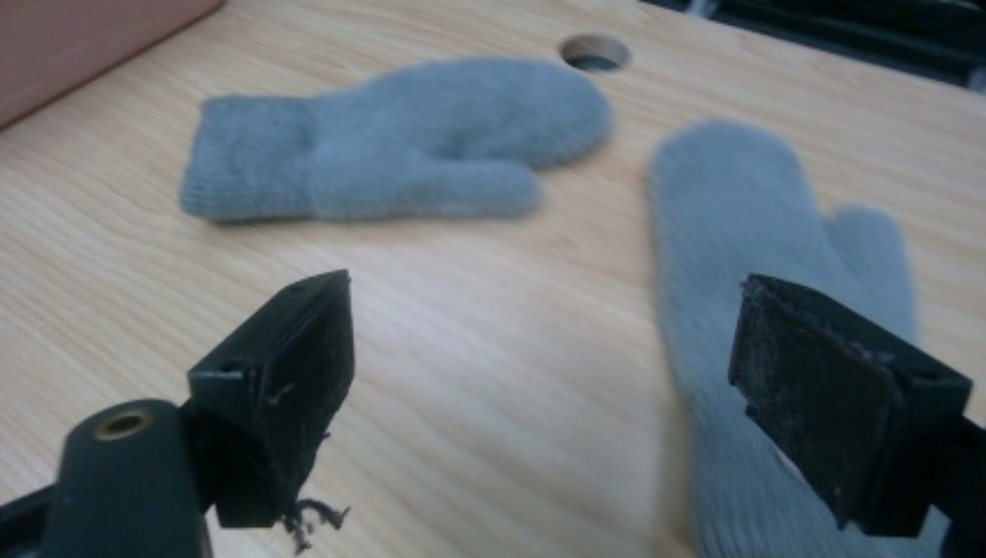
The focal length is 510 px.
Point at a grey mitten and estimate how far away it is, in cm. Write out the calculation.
Location: (422, 145)
Edges: (194, 145), (606, 134)
Apparent span = sqrt((606 - 194)^2 + (145 - 134)^2) = 412 px
Actual span ≈ 21.4 cm
Depth = focal length * actual span / apparent span = 510 * 21.4 / 412 = 26.5 cm
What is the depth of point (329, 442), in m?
0.197
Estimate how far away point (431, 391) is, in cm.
21.0
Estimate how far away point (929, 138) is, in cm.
30.3
